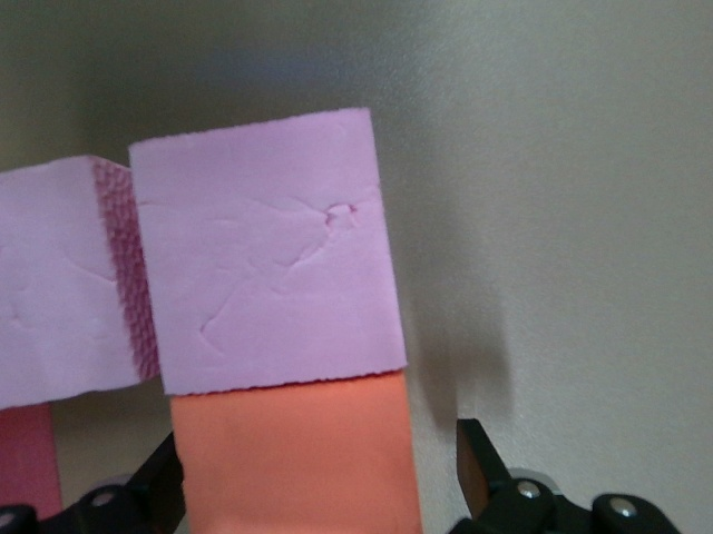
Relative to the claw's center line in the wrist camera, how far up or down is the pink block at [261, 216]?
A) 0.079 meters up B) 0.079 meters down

A) 0.079 meters up

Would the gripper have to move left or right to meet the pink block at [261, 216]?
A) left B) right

A) left

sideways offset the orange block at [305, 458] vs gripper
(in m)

0.002 meters to the left.

